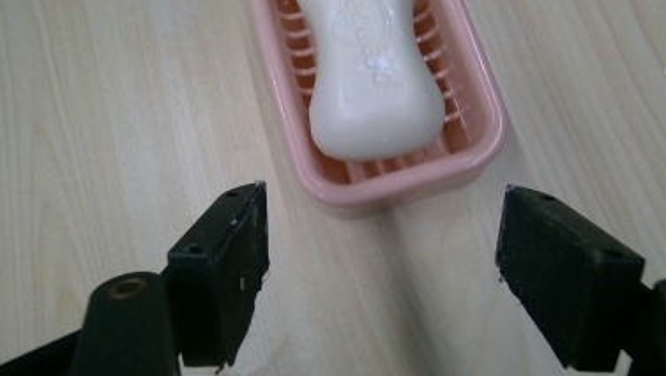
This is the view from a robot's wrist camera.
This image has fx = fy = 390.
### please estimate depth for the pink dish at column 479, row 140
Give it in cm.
Approximately 14.6 cm.

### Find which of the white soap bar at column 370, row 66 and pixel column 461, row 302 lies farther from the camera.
Pixel column 461, row 302.

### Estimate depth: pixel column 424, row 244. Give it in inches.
Approximately 6.7 in.

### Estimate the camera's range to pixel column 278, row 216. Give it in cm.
Approximately 17.9 cm.

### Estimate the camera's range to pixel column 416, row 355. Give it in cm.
Approximately 16.3 cm.

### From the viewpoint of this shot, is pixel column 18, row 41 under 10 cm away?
No.

